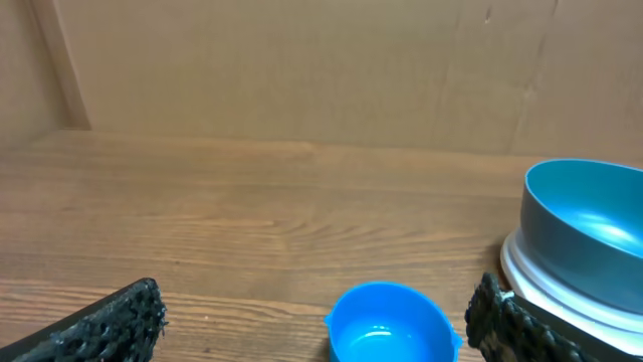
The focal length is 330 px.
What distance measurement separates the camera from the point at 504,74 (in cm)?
54.5

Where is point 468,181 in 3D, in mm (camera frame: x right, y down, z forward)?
(227, 0, 507)

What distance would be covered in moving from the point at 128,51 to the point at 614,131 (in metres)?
0.870

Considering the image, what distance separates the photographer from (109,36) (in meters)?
0.552

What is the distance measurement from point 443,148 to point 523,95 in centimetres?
15.8

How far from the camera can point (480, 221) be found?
0.416 metres

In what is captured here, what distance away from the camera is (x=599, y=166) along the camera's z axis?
0.336 metres

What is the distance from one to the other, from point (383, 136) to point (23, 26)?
62.9 cm

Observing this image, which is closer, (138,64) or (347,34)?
(347,34)

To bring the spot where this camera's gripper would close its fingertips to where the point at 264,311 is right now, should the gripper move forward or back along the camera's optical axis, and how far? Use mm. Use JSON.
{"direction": "forward", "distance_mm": 192}

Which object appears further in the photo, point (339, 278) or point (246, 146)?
point (246, 146)

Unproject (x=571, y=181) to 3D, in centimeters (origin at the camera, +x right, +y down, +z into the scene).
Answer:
(26.5, 0.0, 34.4)

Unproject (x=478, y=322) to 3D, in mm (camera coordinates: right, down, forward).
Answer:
(46, 42, 96)

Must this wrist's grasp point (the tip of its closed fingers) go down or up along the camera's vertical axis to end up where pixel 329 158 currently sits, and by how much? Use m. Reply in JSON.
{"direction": "up", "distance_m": 0.074}

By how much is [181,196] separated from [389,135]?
14.59 inches

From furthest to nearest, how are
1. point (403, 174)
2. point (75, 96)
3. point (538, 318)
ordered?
point (75, 96) > point (403, 174) > point (538, 318)

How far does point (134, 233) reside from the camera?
0.372 metres

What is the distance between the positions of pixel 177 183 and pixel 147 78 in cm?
24.2

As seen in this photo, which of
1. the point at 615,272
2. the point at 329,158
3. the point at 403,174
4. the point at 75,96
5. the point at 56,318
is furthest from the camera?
the point at 75,96

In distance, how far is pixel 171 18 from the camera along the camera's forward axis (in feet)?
1.748

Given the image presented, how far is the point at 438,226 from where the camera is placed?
15.91 inches

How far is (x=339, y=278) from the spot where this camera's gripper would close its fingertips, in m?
0.239

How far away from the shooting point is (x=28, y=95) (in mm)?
557

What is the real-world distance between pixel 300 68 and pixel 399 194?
27.4cm

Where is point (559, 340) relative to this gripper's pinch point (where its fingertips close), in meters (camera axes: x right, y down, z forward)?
(0.048, -0.002, -0.031)

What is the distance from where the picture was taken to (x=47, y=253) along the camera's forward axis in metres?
0.338
